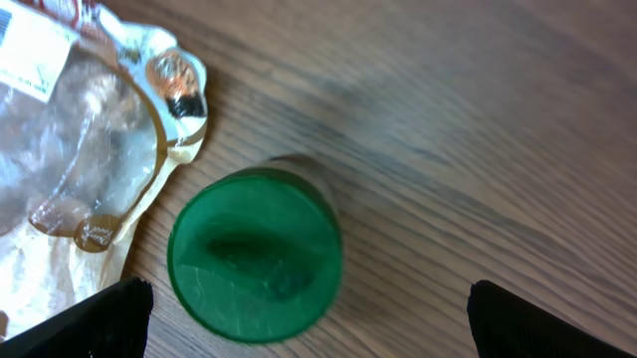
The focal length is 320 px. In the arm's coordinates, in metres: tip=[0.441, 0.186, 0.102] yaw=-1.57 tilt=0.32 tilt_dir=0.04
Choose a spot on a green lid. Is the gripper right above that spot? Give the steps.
Green lid: pixel (255, 249)
Where the gripper would land: (316, 268)
Gap right in the picture ≈ -0.022 m
Gap up in the picture ≈ 0.007 m
Picture right, in the arm's axes = (cos(yaw), sin(yaw)) = (cos(-1.57), sin(-1.57)) = (0.001, -1.000)
Picture up, in the arm's axes = (-sin(yaw), cos(yaw)) = (1.000, 0.001)
Move = gap right · picture right + gap up · picture up = -0.022 · (0.001, -1.000) + 0.007 · (1.000, 0.001) = (0.007, 0.022) m
New position = tip + move = (0.441, 0.186) + (0.007, 0.022) = (0.448, 0.208) m
Distance to move = √(0.007² + 0.022²) = 0.023 m
Lined up (within 0.02 m)? 0.023 ≥ 0.02, so no
